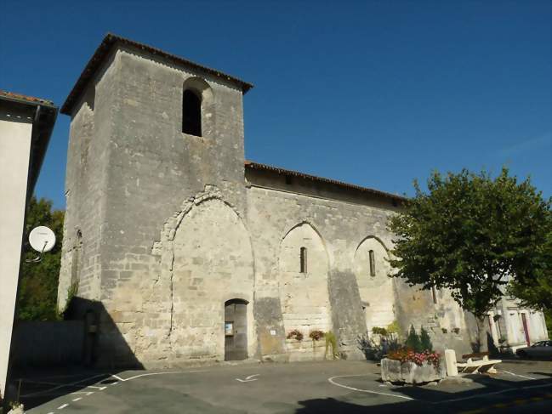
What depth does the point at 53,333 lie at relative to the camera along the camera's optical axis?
528 inches

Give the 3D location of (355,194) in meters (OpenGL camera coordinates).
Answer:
(3.89, 0.62, -21.52)

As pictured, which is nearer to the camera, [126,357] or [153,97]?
[126,357]

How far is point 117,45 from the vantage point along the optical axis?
15.8 meters

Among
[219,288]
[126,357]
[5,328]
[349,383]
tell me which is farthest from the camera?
[219,288]

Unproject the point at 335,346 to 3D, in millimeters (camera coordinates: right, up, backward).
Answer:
(2442, -5723, -18159)

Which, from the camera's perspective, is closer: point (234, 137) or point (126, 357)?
point (126, 357)

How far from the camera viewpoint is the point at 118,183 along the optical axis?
47.4 ft

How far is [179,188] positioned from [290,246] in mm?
5447

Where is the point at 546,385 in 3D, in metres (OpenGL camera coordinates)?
(6.46, -4.27, -10.58)

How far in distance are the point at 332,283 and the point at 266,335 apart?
4.33m

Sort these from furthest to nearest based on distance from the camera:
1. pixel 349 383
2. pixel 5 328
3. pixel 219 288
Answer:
pixel 219 288 > pixel 349 383 > pixel 5 328

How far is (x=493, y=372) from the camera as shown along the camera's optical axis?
12991mm

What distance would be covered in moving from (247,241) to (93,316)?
6100 mm

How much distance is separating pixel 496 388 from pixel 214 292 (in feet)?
30.2

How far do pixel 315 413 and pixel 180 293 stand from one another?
8.40 meters

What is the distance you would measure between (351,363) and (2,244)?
12.6 meters

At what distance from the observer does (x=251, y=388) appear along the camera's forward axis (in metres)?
10.3

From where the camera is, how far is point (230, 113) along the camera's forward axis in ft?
59.9

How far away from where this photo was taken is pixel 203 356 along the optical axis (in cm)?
1489

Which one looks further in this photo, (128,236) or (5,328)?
(128,236)

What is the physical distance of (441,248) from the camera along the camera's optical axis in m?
13.8

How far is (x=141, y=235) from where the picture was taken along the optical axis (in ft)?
47.4
